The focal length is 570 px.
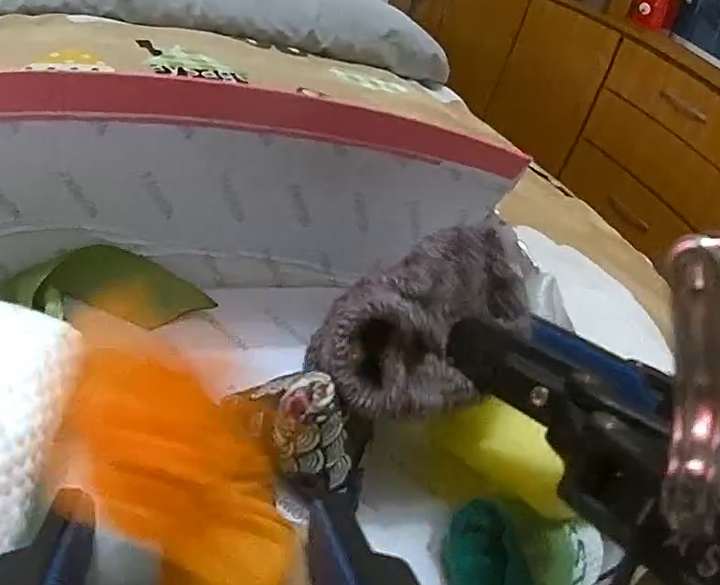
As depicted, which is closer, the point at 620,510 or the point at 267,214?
the point at 620,510

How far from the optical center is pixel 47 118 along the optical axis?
0.137 metres

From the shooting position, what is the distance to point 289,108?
6.77 inches

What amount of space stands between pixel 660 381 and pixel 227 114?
0.530 feet

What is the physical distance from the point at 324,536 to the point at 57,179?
132 millimetres

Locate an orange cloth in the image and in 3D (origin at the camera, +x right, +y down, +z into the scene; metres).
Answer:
(184, 478), at (-0.036, 0.039, 0.108)

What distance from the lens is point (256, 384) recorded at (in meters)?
0.193

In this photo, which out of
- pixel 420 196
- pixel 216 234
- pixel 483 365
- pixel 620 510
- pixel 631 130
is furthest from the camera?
pixel 631 130

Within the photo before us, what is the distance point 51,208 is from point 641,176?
1485mm

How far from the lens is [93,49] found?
1.754 ft

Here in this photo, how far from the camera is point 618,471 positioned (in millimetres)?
98

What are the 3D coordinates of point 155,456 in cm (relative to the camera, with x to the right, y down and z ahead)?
(-4.2, 3.5, 10.8)

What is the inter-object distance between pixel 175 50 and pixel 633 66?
49.25 inches

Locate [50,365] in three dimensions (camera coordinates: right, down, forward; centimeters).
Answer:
(-7.0, 1.6, 11.4)

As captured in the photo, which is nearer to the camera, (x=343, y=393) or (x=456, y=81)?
(x=343, y=393)

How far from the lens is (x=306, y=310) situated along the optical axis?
233mm

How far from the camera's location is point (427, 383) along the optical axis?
0.155 metres

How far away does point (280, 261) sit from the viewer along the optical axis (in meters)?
0.226
